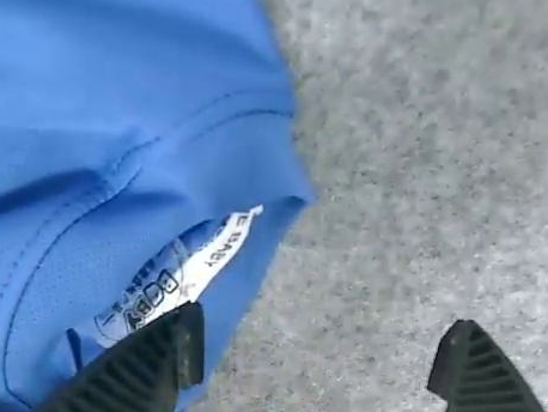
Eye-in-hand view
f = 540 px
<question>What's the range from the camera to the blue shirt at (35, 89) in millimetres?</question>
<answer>The depth is 120 mm.</answer>
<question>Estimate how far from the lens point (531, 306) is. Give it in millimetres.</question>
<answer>Somewhere near 158 mm.</answer>
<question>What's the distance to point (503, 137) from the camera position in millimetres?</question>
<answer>Its depth is about 140 mm.</answer>
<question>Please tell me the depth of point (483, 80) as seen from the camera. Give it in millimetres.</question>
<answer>I'd estimate 135 mm.</answer>
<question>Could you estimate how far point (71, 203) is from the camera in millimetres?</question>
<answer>Looks like 126 mm.</answer>
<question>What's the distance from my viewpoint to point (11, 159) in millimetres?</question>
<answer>I'd say 125 mm.</answer>
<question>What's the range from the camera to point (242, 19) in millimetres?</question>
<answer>Maybe 119 mm.</answer>
